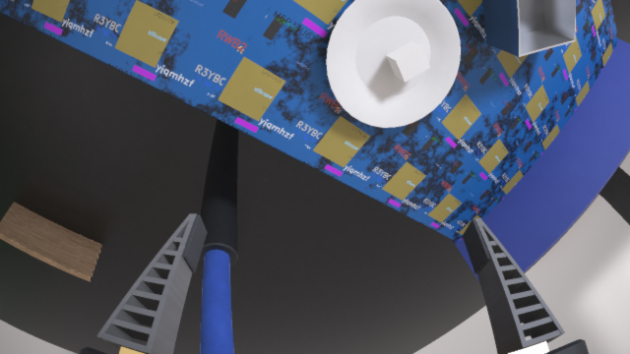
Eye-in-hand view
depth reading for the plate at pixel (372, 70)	407 millimeters
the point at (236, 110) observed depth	406 millimeters
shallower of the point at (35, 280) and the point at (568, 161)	the point at (568, 161)
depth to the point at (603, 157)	465 millimeters
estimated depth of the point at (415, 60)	375 millimeters
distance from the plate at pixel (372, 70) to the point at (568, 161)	620 millimeters
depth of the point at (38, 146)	958 millimeters
